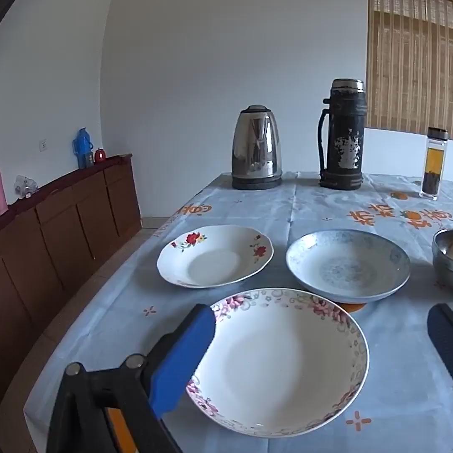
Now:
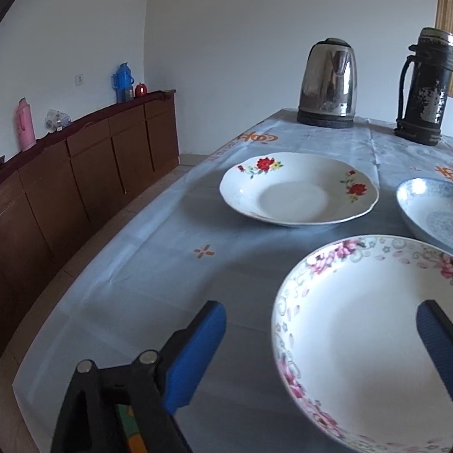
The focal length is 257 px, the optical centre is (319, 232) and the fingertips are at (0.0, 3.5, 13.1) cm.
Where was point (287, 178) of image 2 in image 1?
[210, 248]
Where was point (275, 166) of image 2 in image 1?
[201, 239]
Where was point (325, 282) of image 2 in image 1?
[222, 326]
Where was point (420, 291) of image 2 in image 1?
[297, 327]
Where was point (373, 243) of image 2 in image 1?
[256, 295]
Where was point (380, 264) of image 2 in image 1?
[265, 309]
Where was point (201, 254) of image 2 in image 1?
[147, 313]
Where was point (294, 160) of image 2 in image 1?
[215, 232]
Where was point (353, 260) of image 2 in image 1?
[243, 309]
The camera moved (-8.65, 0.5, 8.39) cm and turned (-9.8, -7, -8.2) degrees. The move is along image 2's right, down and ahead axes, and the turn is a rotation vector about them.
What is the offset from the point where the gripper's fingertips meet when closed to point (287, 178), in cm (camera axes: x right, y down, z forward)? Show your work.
In image 1: (210, 248)
Lens distortion: too large to triangulate
Depth ≈ 33.5 cm
Right of the camera ≈ -4.3 cm
Down from the camera ≈ -7.2 cm
Offset = (right, down, depth) - fingertips = (-4.3, -7.2, 33.5) - (0.0, 3.5, 13.1) = (-4.3, -10.7, 20.4) cm
Would closing now pinch that exact spot? no
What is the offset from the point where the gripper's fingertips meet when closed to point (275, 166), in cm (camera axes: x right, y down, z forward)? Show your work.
In image 1: (201, 239)
Lens distortion: too large to triangulate
Depth ≈ 33.6 cm
Right of the camera ≈ -6.0 cm
Down from the camera ≈ -8.9 cm
Offset = (right, down, depth) - fingertips = (-6.0, -8.9, 33.6) - (0.0, 3.5, 13.1) = (-6.0, -12.4, 20.5) cm
Would closing now pinch that exact spot? no
